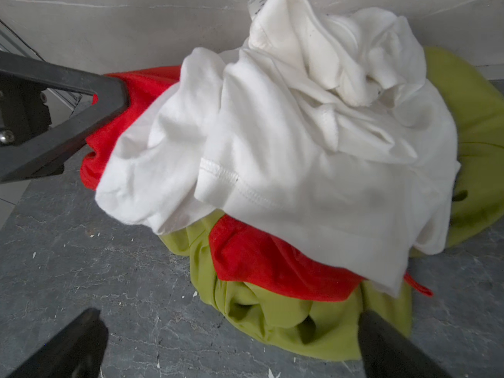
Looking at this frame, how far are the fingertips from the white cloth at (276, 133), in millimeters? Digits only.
87
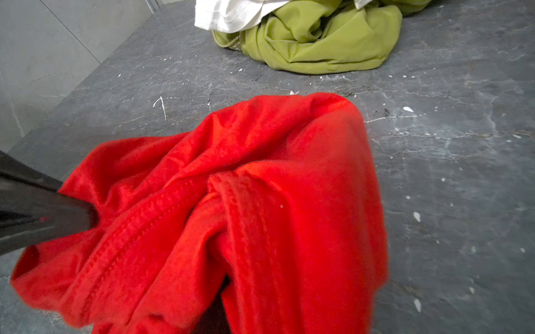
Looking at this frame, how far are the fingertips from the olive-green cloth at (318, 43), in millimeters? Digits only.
227
